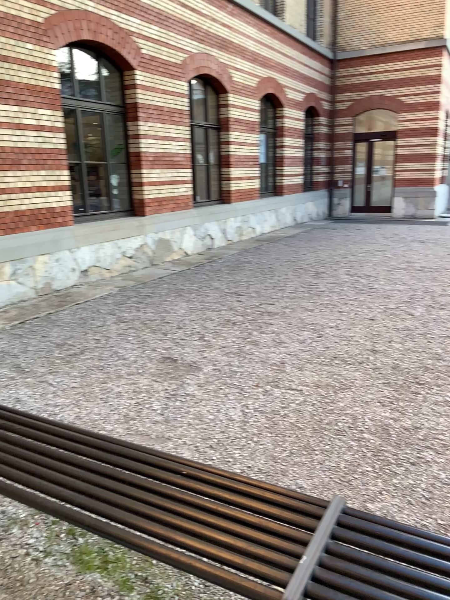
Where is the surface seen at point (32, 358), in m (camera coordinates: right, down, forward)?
(-1.75, 0.60, 4.54)

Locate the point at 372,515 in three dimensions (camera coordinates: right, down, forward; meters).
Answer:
(0.51, 0.76, 1.71)

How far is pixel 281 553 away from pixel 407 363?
9.86 ft

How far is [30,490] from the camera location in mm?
1903

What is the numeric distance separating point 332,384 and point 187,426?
1246 mm

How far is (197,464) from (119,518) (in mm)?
427

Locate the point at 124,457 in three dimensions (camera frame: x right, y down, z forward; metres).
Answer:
(-0.42, 0.70, 2.12)

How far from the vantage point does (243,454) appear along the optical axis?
2.97 m

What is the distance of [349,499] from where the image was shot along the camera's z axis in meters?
2.54

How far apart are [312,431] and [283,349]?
1.50 meters

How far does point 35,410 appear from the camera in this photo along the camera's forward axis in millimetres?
3555

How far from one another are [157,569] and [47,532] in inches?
24.0

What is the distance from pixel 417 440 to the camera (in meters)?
3.05

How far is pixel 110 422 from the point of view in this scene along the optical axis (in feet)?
11.2

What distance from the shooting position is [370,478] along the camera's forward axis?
8.87ft

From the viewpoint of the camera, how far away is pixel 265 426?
3295 mm

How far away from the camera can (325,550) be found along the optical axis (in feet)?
5.15
